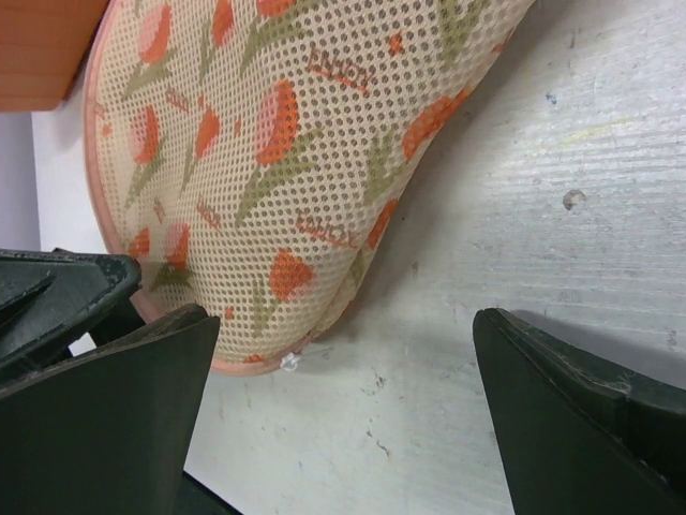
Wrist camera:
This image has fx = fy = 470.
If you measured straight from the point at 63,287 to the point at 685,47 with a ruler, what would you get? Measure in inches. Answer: 8.7
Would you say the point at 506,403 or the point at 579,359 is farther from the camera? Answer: point at 506,403
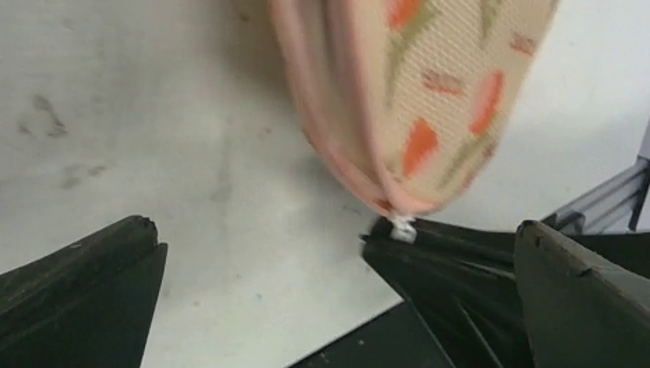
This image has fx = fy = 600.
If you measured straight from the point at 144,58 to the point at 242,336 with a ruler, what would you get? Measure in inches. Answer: 5.4
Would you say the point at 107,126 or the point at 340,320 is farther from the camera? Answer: point at 340,320
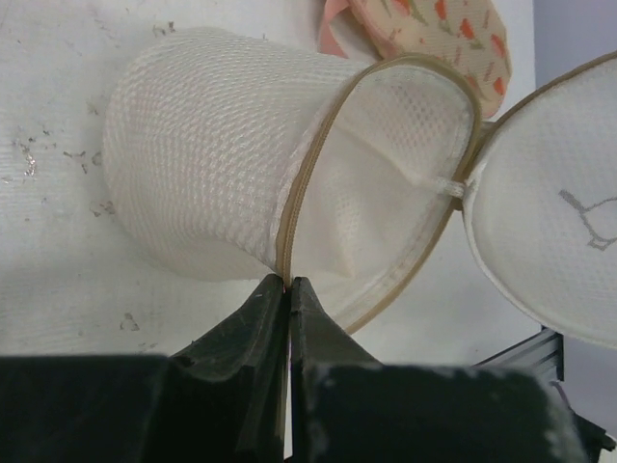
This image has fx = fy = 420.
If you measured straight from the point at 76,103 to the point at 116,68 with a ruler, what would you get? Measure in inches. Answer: 1.4
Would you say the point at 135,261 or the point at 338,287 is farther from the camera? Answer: point at 135,261
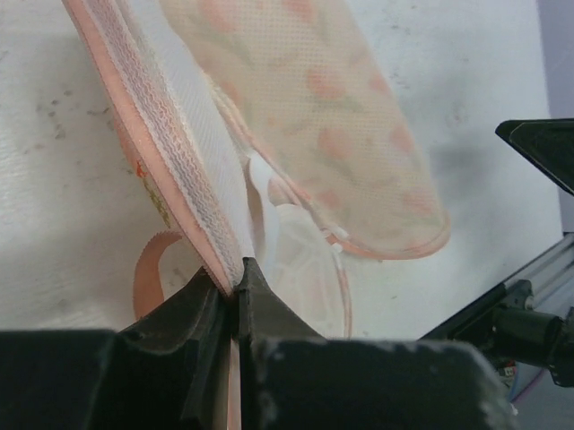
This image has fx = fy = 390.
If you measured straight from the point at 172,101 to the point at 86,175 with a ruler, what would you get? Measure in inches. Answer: 5.6
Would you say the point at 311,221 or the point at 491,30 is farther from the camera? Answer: point at 491,30
